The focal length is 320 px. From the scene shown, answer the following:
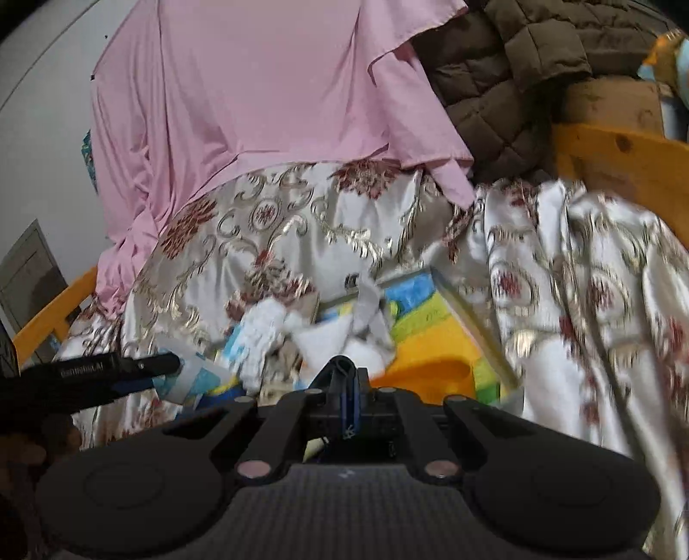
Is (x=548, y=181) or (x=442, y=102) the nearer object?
(x=548, y=181)

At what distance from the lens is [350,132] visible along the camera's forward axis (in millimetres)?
755

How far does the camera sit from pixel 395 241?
457 mm

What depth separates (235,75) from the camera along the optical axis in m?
0.696

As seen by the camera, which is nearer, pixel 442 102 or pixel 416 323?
pixel 416 323

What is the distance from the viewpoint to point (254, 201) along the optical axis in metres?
0.542

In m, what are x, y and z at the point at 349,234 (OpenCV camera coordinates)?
(0.001, -0.097, 0.465)

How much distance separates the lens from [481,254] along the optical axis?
466mm

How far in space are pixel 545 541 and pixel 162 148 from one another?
1073mm

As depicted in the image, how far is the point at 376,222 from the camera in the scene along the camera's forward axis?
46.9cm

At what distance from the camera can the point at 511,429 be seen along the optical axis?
68mm

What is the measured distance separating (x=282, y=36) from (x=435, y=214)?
70.6 centimetres

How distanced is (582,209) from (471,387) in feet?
0.784

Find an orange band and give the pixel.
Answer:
(424,373)

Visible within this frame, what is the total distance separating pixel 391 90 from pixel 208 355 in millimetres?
552

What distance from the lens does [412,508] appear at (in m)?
0.045

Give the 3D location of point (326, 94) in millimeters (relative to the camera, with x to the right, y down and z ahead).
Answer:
(-60, -557, 734)

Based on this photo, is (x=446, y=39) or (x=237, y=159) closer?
(x=446, y=39)
